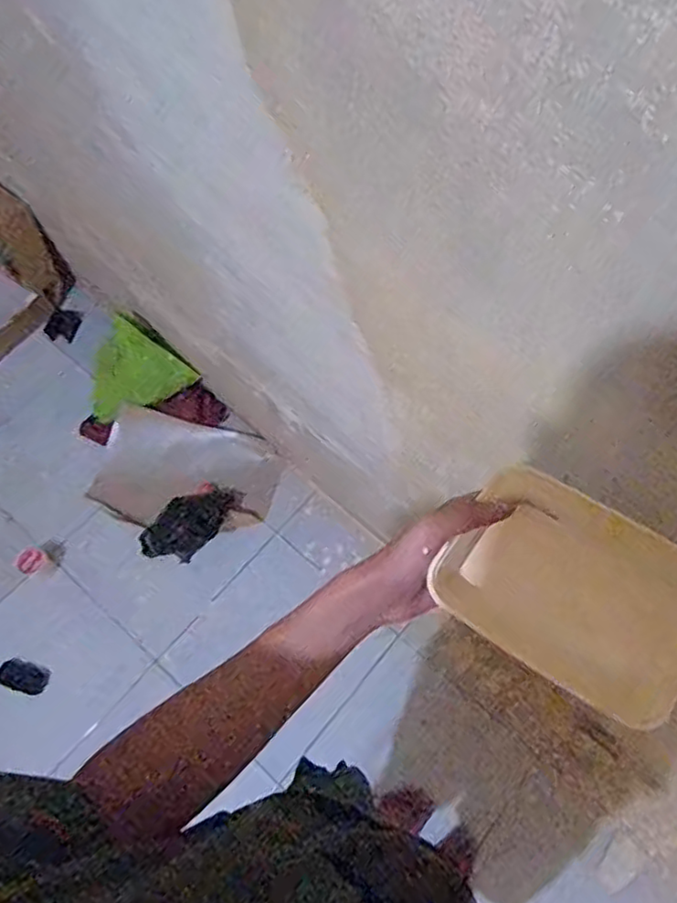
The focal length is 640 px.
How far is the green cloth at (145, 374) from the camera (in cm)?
161.8
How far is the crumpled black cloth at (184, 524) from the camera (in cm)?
162.2
